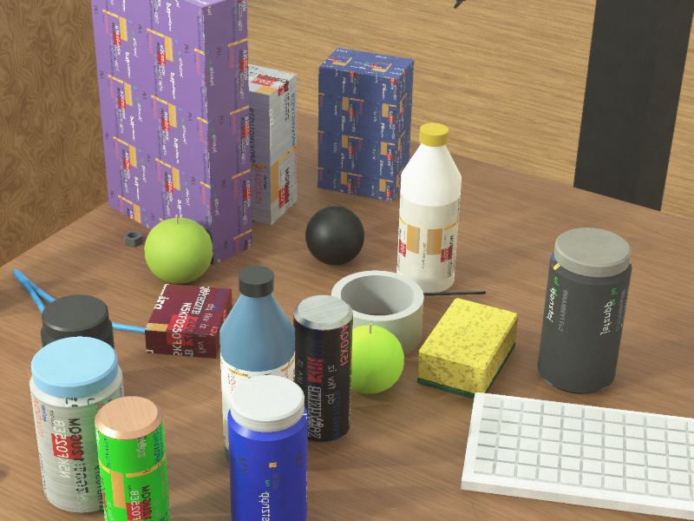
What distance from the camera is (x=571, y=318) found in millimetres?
1223

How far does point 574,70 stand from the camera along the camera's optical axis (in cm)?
426.1

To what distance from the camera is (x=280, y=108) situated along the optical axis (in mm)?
1486

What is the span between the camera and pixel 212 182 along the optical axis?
140.9 cm

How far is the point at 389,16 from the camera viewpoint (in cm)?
464.7

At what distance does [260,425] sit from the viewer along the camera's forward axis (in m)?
1.02

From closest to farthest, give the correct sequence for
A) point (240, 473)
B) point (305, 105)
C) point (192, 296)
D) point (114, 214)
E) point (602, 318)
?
point (240, 473), point (602, 318), point (192, 296), point (114, 214), point (305, 105)

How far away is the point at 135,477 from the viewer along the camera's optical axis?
101.7 cm

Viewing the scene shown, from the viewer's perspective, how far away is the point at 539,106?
4.02 meters

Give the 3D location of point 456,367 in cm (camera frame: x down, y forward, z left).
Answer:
(10.3, 124.9, -10.6)

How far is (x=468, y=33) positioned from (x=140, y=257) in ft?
10.57

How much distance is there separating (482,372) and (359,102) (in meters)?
0.44

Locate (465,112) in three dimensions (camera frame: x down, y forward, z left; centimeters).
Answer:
(-45.3, 396.8, -36.2)

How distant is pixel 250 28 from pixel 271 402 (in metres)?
3.62

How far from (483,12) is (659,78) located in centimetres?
200.1

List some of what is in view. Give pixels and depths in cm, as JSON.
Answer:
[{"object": "can", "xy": [324, 365], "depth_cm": 114.8}, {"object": "jar", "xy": [584, 310], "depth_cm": 121.4}]

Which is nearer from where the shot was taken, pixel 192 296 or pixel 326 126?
pixel 192 296

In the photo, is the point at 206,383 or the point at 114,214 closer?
the point at 206,383
